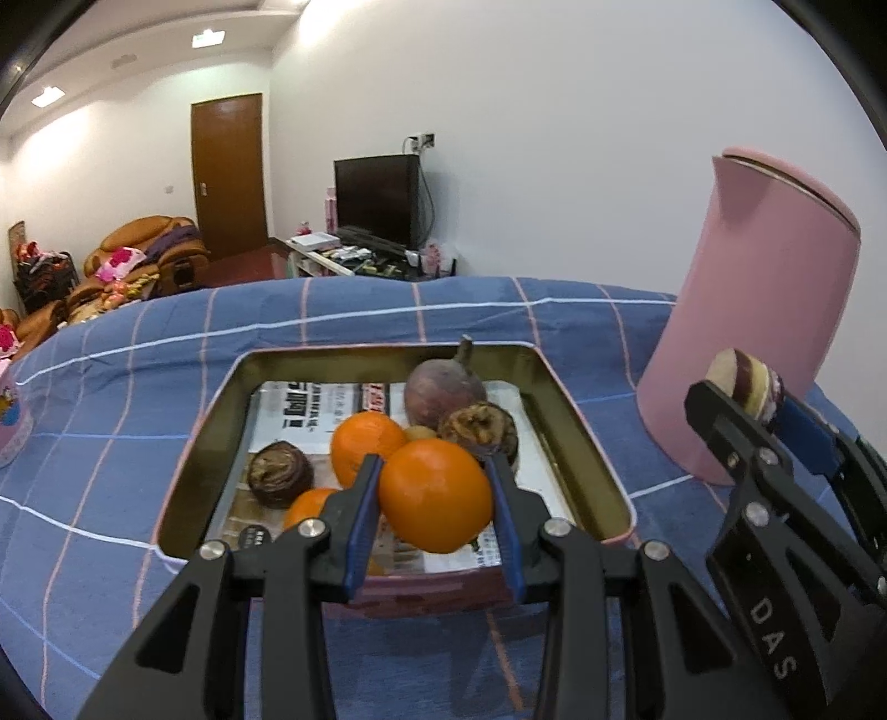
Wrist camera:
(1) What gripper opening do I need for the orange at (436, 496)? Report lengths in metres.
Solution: approx. 0.033 metres
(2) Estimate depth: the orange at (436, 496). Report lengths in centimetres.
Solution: approx. 9.3 centimetres
